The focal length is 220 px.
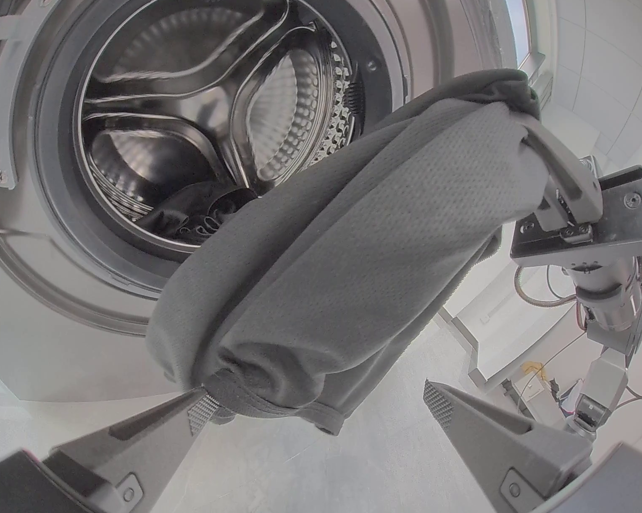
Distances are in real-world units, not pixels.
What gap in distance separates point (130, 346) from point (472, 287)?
8.249ft

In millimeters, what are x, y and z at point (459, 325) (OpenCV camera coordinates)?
(1557, 742, 2128)

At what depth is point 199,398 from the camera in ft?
0.229

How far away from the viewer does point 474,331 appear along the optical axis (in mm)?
1996

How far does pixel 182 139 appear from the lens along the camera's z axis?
13.15 inches

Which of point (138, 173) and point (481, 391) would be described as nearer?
point (138, 173)

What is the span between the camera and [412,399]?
767mm

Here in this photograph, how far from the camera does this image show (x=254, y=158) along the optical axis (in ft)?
1.474

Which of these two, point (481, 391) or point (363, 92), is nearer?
point (363, 92)

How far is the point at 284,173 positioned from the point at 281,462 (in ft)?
2.168

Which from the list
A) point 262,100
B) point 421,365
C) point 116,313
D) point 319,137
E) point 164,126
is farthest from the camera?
point 421,365

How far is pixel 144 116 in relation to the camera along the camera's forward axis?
268 mm

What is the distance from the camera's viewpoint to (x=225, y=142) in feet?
1.235

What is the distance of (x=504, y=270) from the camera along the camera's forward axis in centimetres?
185.2

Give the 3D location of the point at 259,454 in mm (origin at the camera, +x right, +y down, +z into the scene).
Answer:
(-126, 404, 329)

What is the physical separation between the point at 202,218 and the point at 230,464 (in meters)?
0.447

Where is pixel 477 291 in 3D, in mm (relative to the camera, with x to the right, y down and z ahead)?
(1599, 333, 1927)

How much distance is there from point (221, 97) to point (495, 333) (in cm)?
265.0

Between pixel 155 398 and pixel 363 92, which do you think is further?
pixel 155 398

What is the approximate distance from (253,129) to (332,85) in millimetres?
191

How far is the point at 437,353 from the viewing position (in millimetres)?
1306

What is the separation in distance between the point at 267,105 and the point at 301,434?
0.730 metres

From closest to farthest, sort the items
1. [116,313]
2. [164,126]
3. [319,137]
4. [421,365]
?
[116,313] → [164,126] → [319,137] → [421,365]
